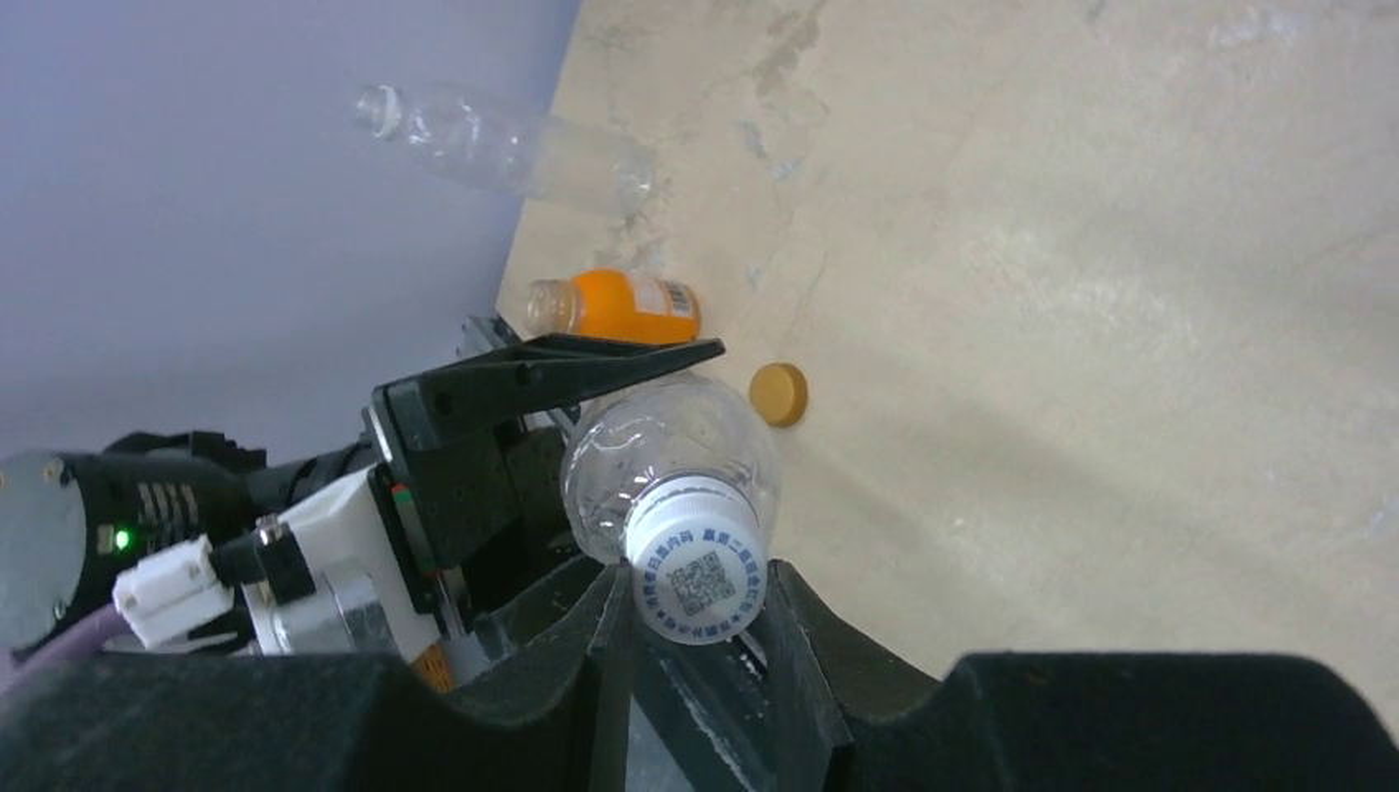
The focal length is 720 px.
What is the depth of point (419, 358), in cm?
77.5
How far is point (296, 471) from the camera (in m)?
0.27
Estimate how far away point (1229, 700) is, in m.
0.03
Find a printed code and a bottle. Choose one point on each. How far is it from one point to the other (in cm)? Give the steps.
Printed code: at (701, 584), depth ≈ 14.2 cm
Bottle: at (502, 147), depth ≈ 48.1 cm
Offset in the image plane ≈ 25.1 cm
Depth offset = 48.1 − 14.2 = 33.9 cm
Straight-line distance = √(offset in the image plane² + depth offset²) = √(25.1² + 33.9²) = 42.2 cm
